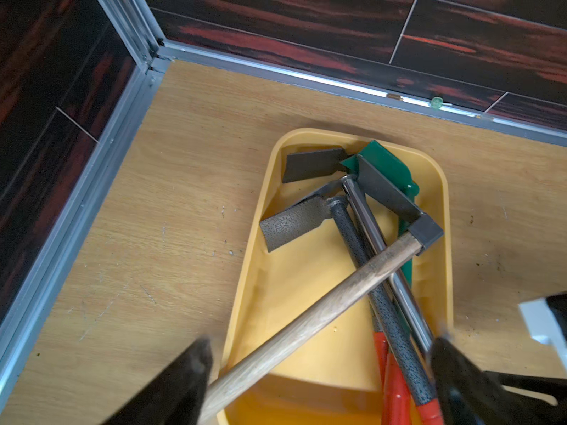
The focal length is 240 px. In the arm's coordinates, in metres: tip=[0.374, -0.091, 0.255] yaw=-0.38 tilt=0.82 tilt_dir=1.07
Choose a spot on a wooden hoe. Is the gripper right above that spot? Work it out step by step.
Wooden hoe: at (309, 321)
Going straight down, the gripper lands at: (295, 324)
Error right in the picture ≈ 0.013 m
Error up in the picture ≈ 0.002 m
Picture right, in the arm's axes = (cos(yaw), sin(yaw)) = (cos(-0.38), sin(-0.38)) = (0.929, -0.371)
Picture up, in the arm's axes = (-sin(yaw), cos(yaw)) = (0.371, 0.929)
Move = error right × picture right + error up × picture up = 0.013 × (0.929, -0.371) + 0.002 × (0.371, 0.929) = (0.013, -0.003) m
New position = tip + move = (0.374, -0.091) + (0.013, -0.003) = (0.387, -0.094) m
Length of the move = √(0.013² + (-0.003)²) = 0.013 m
Lined up (within 0.02 m)? 0.013 < 0.02, so yes
